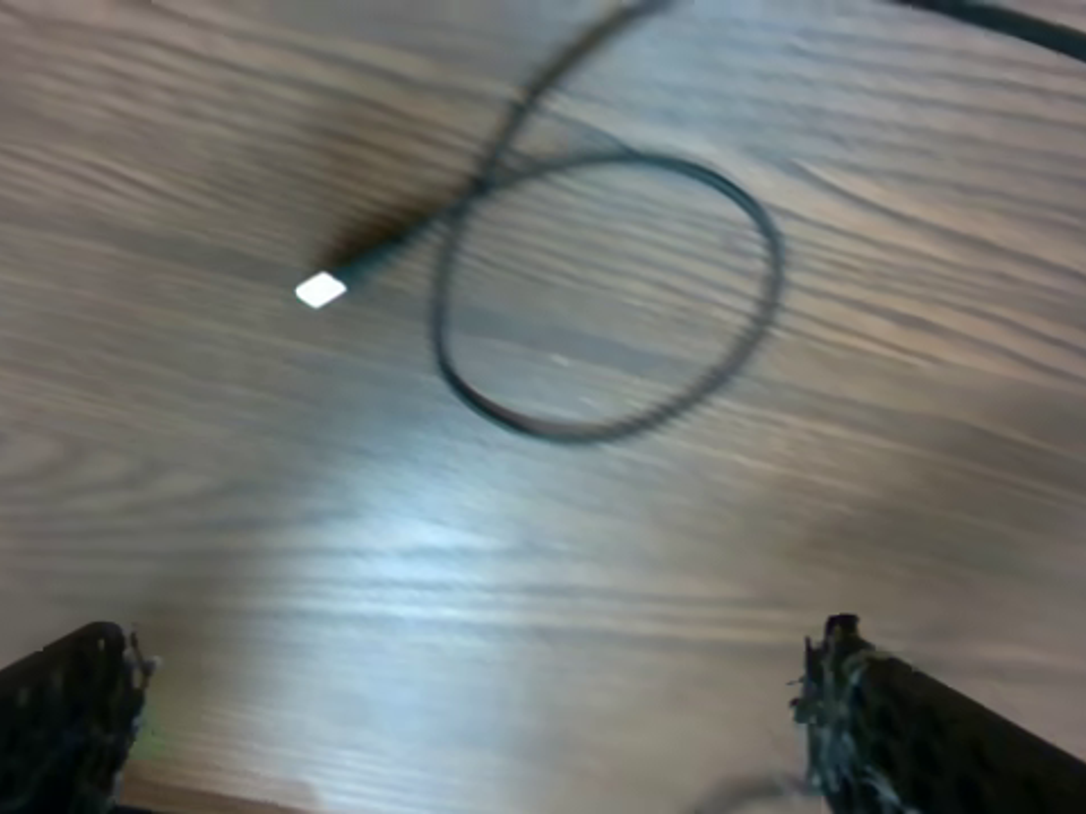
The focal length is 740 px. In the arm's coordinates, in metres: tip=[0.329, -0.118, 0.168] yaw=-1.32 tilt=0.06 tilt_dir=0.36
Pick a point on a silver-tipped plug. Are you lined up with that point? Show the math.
Silver-tipped plug: pixel (322, 288)
Where the gripper would land: (481, 308)
Error right in the image ≈ -0.055 m
Error up in the image ≈ 0.006 m
Image right, in the arm's axes = (cos(yaw), sin(yaw)) = (cos(-1.32), sin(-1.32)) = (0.248, -0.969)
Image up, in the arm's axes = (-sin(yaw), cos(yaw)) = (0.969, 0.248)
Move = error right × image right + error up × image up = -0.055 × (0.248, -0.969) + 0.006 × (0.969, 0.248) = (-0.008, 0.055) m
New position = tip + move = (0.329, -0.118) + (-0.008, 0.055) = (0.321, -0.063) m
Distance to move = √((-0.008)² + 0.055²) = 0.056 m
Lined up (within 0.02 m)? 0.056 ≥ 0.02, so no
